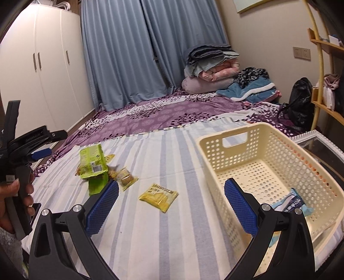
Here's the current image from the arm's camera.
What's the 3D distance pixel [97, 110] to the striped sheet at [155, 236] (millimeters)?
1686 mm
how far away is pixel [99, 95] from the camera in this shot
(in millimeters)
1464 mm
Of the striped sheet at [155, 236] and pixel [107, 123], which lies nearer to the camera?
the striped sheet at [155, 236]
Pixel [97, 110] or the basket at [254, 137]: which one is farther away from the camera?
pixel [97, 110]
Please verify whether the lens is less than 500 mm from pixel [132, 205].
yep
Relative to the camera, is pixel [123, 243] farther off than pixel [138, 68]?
nope
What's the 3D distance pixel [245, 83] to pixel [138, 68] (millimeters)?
1180 mm
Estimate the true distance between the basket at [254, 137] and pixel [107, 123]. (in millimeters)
1210 mm
